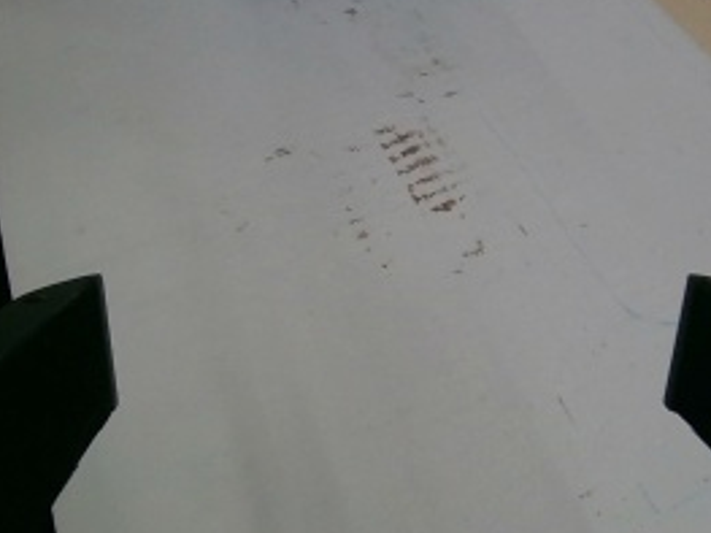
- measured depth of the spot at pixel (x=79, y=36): 38.9cm
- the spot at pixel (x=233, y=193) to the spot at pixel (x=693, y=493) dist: 28.1cm
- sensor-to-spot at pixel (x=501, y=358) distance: 30.6cm
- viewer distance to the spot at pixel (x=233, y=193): 34.0cm
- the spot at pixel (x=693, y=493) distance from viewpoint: 28.2cm
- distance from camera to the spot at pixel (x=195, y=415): 27.6cm
